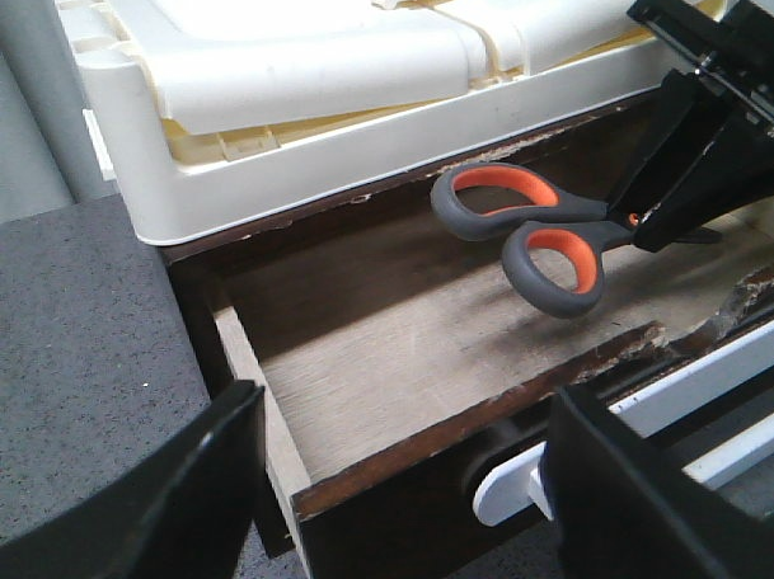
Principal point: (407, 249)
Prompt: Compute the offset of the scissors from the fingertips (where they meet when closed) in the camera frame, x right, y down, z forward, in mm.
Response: (71, -42, 147)

